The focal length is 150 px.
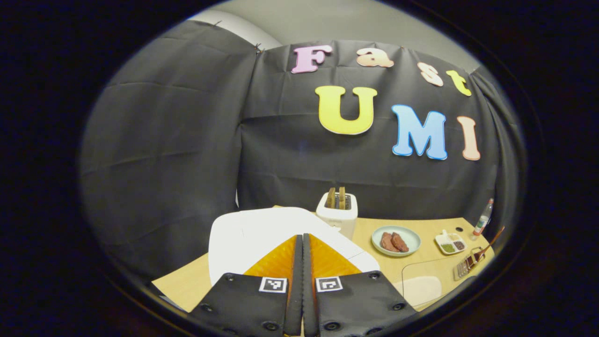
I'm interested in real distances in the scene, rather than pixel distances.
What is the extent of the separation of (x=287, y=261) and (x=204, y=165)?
0.869 meters

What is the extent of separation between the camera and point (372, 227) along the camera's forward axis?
0.594m

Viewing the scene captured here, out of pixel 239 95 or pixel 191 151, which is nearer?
pixel 191 151

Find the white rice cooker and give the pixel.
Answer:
(262,231)

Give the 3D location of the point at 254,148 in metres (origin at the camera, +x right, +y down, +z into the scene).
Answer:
(-0.308, -0.160, 0.944)

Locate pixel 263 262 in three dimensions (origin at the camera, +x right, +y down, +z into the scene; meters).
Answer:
(-0.027, 0.077, 0.087)

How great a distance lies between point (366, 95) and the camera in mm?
667

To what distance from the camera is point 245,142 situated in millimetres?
970

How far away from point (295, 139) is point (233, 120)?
472mm

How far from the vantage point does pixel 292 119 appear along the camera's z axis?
0.844m

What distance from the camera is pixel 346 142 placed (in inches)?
29.55

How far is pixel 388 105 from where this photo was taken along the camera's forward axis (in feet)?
2.098

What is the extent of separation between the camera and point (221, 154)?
85.6 centimetres

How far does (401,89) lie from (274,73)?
87.2cm

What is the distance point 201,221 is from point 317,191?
2.454 feet

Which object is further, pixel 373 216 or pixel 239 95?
pixel 239 95

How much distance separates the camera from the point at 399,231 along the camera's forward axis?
0.501m
